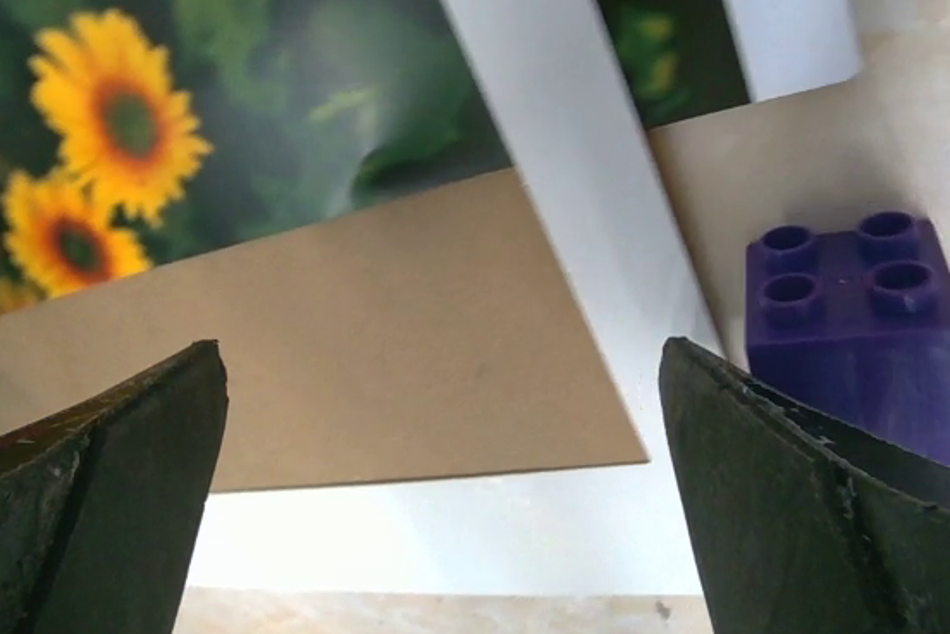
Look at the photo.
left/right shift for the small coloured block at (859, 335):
Right by 0.063 m
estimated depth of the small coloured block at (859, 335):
0.109 m
